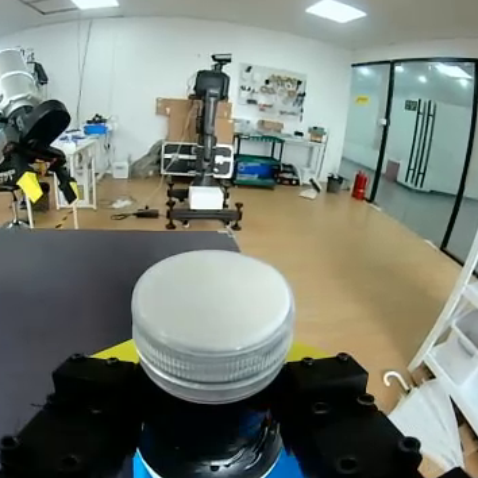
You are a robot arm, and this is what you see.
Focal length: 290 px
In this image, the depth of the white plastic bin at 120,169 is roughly 3835 mm.
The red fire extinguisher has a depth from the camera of 4016 mm.
